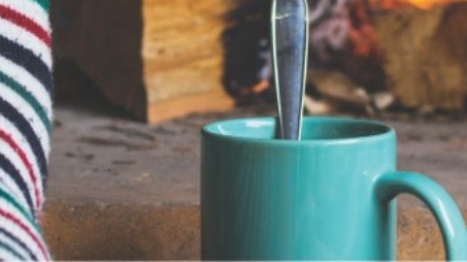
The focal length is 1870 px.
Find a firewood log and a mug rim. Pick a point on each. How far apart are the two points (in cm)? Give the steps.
Firewood log: at (184, 4), depth ≈ 138.0 cm
Mug rim: at (302, 142), depth ≈ 76.8 cm
Gap in the image plane ≈ 5.6 cm
Depth gap = 138.0 - 76.8 = 61.2 cm
Total distance = √(gap in the image plane² + depth gap²) = √(5.6² + 61.2²) = 61.5 cm
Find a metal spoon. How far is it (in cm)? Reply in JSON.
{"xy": [290, 55], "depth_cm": 80.6}
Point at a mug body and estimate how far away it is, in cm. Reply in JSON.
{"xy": [296, 190], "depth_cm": 76.7}
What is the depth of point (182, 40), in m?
1.383
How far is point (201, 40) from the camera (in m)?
1.393
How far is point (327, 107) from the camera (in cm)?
140.1
